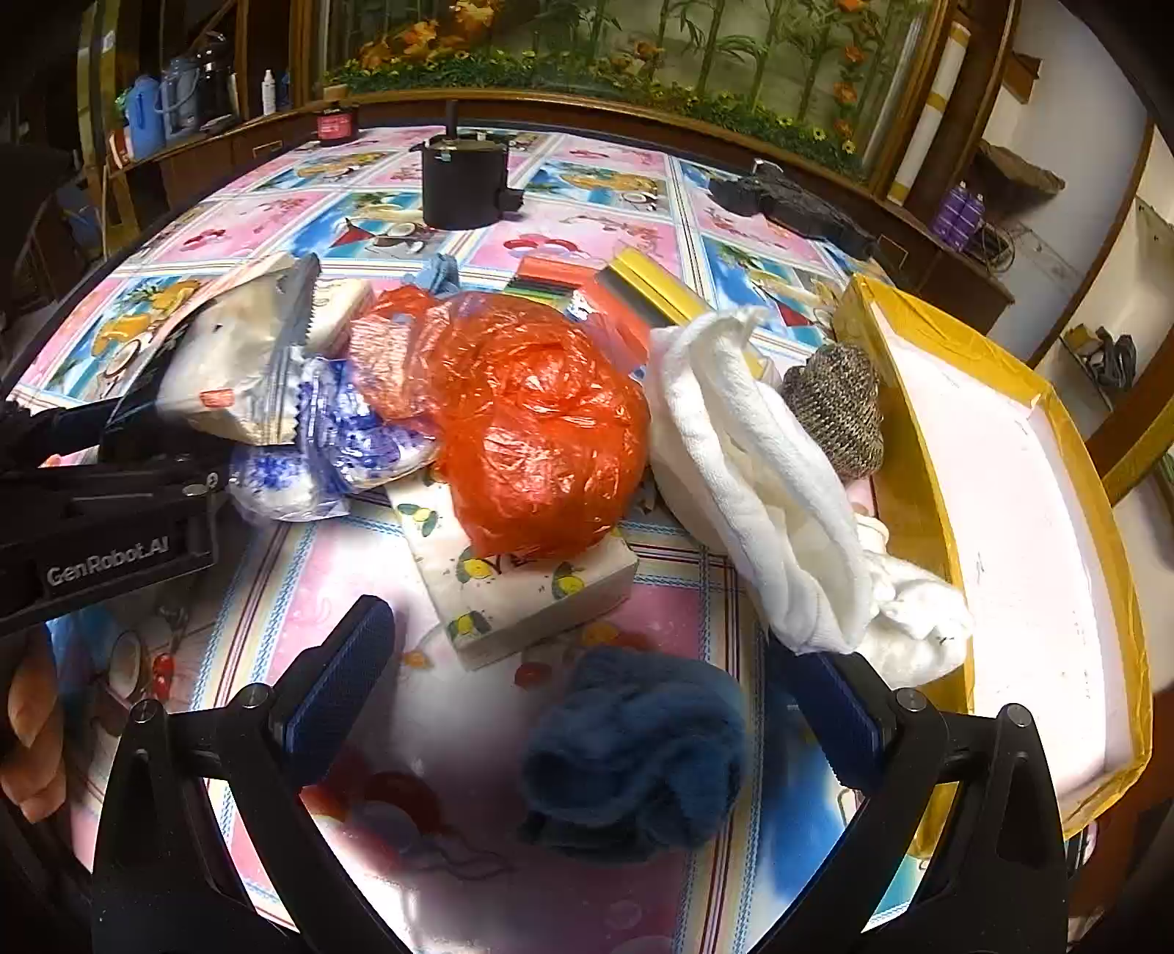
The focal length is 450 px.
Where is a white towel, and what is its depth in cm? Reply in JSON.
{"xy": [756, 470], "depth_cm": 9.0}
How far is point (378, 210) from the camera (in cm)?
27.2
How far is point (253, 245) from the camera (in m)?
0.230
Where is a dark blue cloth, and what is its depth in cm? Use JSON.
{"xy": [639, 756], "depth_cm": 7.3}
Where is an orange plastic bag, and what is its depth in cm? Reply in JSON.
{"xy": [529, 412], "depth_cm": 9.3}
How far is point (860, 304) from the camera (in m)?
0.214
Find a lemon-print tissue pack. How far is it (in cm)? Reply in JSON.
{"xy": [514, 595], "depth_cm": 10.4}
